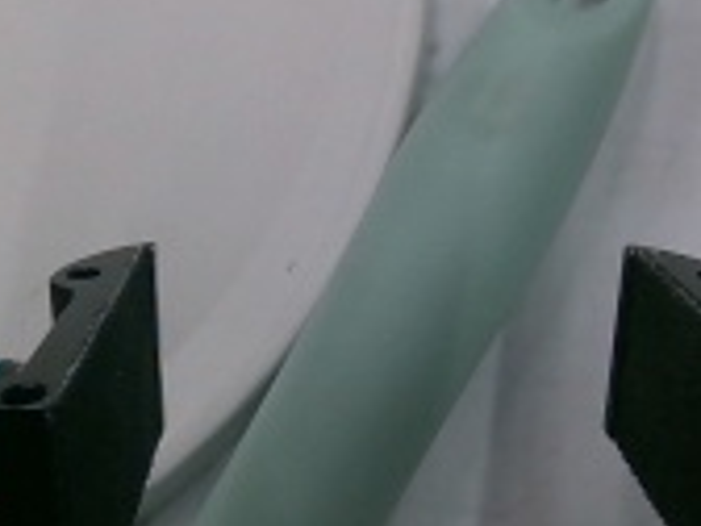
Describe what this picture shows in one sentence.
A long, smooth, pale green handle-like object lies diagonally beside a white curved-edged item, with two black gripper jaws at the sides.

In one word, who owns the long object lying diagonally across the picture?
Unknown

What depth would a depth sensor at the camera report for the spot at pixel (x=181, y=164), in cm?
Maybe 14.1 cm.

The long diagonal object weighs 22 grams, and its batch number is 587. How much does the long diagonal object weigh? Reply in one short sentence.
It weighs 22 grams.

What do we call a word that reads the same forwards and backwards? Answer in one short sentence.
It is called a palindrome.

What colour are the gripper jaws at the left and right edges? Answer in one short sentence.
The gripper jaws are black.

Can you tell if the mint-green whisk handle at (x=415, y=331) is more than 6 cm away from the camera? Write 1 for yes and 0 for no.
1

